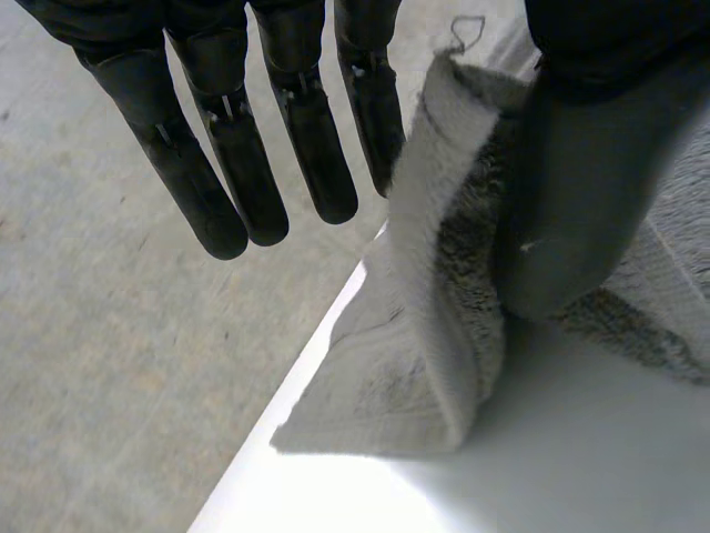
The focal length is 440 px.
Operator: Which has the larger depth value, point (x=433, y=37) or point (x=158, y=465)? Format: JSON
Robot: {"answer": "point (x=433, y=37)"}
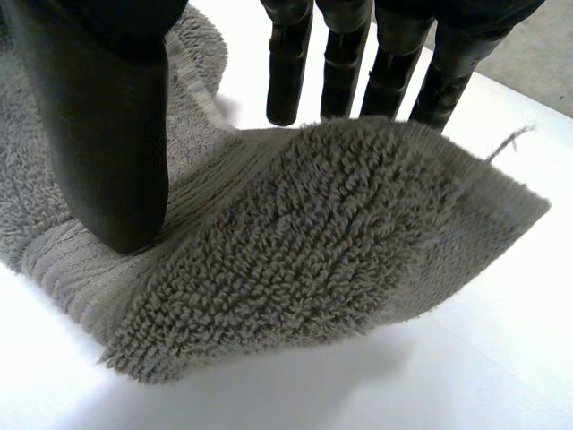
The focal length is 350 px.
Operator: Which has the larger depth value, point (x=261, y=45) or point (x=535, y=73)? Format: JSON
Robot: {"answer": "point (x=535, y=73)"}
